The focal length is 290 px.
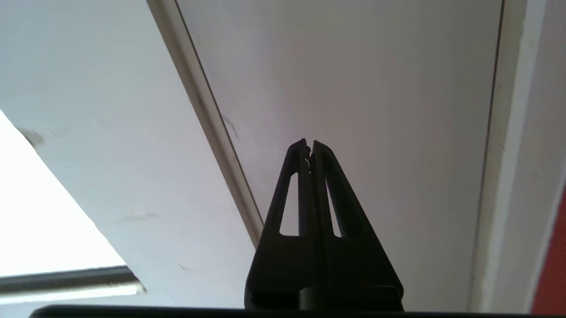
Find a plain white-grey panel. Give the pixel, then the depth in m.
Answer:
[354, 88], 0.514 m

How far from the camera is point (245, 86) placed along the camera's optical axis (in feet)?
1.751

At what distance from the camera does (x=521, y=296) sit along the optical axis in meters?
0.697

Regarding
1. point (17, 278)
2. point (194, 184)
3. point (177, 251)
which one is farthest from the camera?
point (17, 278)

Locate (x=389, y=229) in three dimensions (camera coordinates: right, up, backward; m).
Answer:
(0.249, -0.159, -0.675)

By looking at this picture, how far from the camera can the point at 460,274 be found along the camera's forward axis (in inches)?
28.76

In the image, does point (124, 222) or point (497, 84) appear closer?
point (497, 84)

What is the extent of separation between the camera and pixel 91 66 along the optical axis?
51.5cm

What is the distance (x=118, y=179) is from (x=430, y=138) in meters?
0.662

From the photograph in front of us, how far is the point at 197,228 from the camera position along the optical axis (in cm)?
69.4

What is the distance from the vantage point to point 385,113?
1.737ft

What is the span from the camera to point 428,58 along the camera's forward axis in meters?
0.476

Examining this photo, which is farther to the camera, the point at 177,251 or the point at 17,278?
the point at 17,278

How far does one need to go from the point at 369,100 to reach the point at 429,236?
14.70 inches

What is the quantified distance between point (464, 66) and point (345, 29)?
21.0 centimetres

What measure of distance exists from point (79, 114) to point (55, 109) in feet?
0.162

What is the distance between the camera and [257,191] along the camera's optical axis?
2.148ft

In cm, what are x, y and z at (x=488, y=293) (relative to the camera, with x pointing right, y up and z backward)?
(51.9, -33.3, -72.3)
